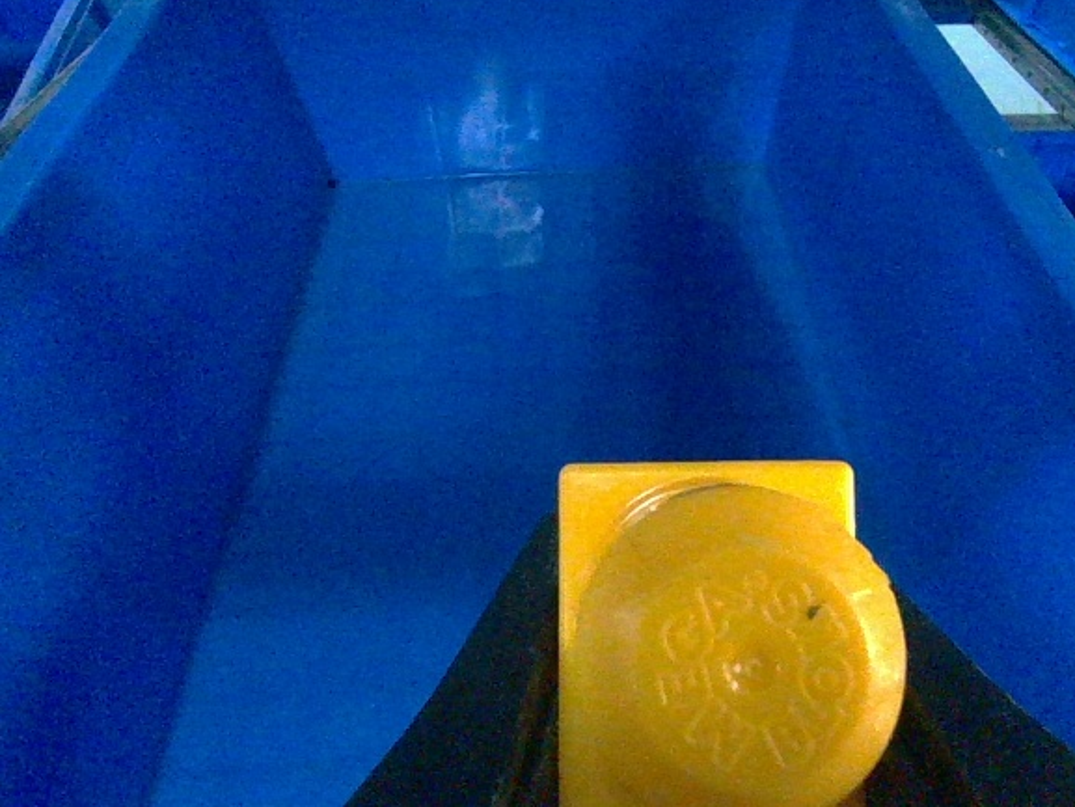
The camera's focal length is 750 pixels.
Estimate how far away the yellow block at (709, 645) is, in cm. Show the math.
Physical size ≈ 2.9 cm
Edge pixels: (569, 645), (904, 645)
Size in pixels = 904 - 569 = 335 px
Distance from the camera = focal length * physical size / size in pixels = 750 * 2.9 / 335 = 6.5 cm
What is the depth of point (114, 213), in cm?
29.4
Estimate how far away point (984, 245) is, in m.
0.252
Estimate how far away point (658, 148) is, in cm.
51.0
